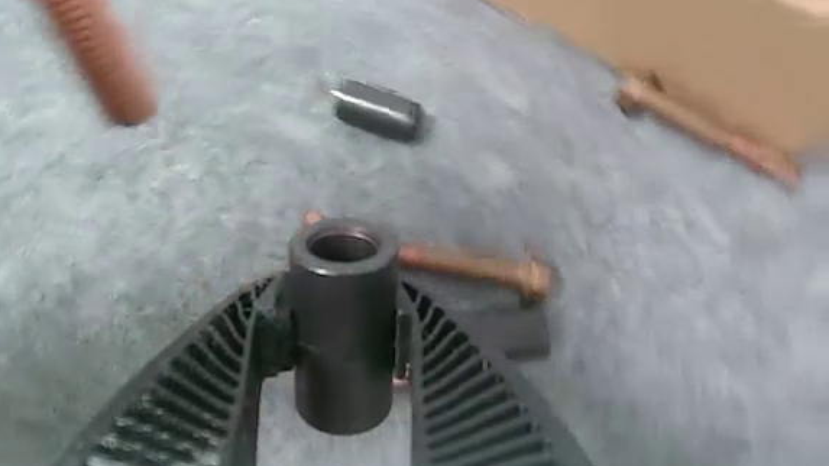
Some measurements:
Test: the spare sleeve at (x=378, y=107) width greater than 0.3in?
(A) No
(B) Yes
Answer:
(B) Yes
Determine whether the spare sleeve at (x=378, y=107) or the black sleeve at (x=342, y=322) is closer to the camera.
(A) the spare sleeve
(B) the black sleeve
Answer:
(B) the black sleeve
